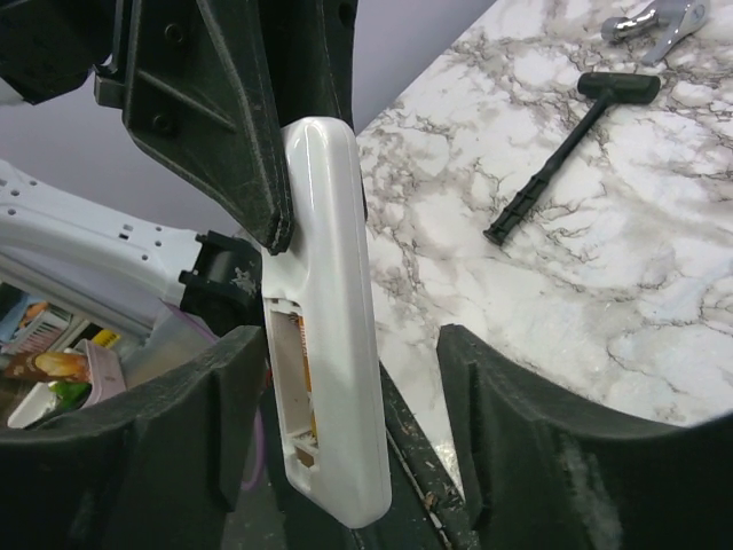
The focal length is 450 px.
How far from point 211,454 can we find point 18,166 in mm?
668

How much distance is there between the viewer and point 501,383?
9.2 cm

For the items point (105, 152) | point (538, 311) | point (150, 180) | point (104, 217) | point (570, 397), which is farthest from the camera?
point (150, 180)

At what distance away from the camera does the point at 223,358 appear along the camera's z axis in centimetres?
11.1

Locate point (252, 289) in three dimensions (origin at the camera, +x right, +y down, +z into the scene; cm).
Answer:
(-11.6, 1.2, 44.7)

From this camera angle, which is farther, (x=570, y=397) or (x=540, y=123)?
(x=540, y=123)

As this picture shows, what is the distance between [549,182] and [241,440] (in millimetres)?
393

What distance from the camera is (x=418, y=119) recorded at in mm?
622

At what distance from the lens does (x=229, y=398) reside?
0.365ft

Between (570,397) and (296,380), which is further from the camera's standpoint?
(296,380)

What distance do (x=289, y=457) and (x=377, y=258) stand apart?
37.1 cm

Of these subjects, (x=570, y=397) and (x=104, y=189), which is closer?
(x=570, y=397)

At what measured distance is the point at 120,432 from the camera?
6.6cm

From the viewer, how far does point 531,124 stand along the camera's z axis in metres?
0.484

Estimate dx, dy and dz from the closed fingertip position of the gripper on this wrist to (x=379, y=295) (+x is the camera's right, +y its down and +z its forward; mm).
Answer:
(17, -1, 335)

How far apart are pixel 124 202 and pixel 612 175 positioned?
0.634m

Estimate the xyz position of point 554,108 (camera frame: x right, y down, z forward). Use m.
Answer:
(0.198, -0.181, 0.477)

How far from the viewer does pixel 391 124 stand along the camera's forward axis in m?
0.657

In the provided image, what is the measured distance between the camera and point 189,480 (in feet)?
0.286

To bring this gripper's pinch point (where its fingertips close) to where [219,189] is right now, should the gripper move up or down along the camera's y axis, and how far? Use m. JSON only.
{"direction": "up", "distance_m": 0.047}

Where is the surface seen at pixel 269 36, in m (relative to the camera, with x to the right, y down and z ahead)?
(-0.037, -0.089, 0.165)

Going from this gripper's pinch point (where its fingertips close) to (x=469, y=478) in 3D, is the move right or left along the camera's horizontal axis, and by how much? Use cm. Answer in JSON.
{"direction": "right", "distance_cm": 3.1}

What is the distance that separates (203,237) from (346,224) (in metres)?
0.343

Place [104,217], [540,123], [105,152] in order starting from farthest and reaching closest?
[105,152] > [540,123] > [104,217]

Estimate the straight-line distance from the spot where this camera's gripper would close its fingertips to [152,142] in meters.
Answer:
0.098

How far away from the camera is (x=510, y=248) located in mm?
415

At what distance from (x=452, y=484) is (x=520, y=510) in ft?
0.979
